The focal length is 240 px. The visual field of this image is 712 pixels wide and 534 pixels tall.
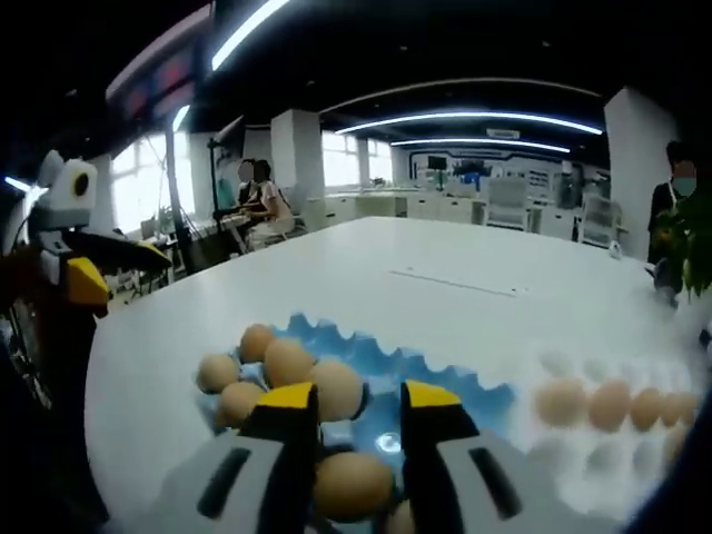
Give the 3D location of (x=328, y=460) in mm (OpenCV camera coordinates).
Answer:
(-15, 94, 91)

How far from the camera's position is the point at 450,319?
277 millimetres

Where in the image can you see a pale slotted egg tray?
[580,468]

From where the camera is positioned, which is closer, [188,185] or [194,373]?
[194,373]

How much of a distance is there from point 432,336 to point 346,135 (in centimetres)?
627.3

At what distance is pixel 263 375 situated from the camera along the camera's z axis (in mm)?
164

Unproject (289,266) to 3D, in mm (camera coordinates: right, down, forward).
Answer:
(-157, -21, 514)

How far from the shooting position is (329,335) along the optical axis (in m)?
0.228

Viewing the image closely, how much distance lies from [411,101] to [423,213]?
9.341 feet

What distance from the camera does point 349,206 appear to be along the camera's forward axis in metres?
3.152

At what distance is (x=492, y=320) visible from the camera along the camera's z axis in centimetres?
26.1

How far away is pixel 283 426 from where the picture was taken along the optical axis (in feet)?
0.213

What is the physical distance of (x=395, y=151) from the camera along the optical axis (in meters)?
5.879

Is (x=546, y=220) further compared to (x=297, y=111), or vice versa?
(x=297, y=111)

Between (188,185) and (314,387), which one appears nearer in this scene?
(314,387)

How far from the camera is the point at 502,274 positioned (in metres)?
0.391

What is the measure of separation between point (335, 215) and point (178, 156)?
3.265m

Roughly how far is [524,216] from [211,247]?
2.951 m
